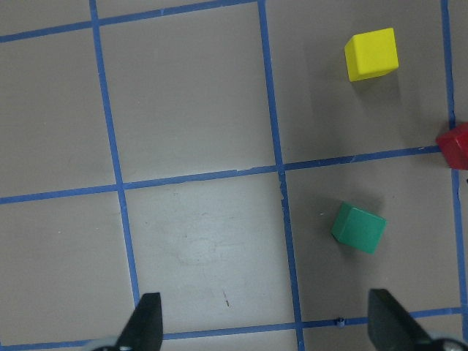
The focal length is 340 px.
If pixel rows were numbered from the bottom of the photo upward, which of the green cube near column 358, row 228 or the yellow cube near column 371, row 55 would sit on a higher-numbered row?
A: the green cube B: the yellow cube
Answer: B
For someone opposite the camera, to bring the red block near column 452, row 142 closer to the green cube near column 358, row 228, should I say move it to your right or left?
A: right B: left
Answer: A
To touch the red block near column 452, row 142 and then the green cube near column 358, row 228, should the gripper travel to the right or left?
A: right B: left
Answer: B
Using top-left origin pixel coordinates, which of the green cube near column 358, row 228 or the yellow cube near column 371, row 55 has the minimum vertical coordinate?
A: the yellow cube B: the green cube
Answer: A
